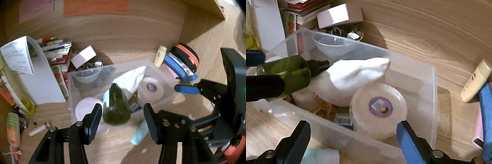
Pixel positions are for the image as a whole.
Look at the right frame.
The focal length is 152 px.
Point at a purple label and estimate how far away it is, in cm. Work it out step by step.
Position in the image: (380, 111)
Endpoints: (368, 107), (392, 107)
Size in pixels = 392 − 368 = 24 px
True size ≈ 2.8 cm
Distance = focal length × true size / size in pixels = 152 × 2.8 / 24 = 17.7 cm
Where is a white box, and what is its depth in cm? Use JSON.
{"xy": [339, 15], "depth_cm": 25.8}
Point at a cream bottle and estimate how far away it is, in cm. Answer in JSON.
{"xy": [475, 80], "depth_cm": 22.5}
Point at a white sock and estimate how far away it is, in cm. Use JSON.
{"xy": [357, 74], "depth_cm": 17.5}
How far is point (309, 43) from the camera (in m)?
0.285
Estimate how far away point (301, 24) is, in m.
0.266
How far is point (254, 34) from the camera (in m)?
0.313
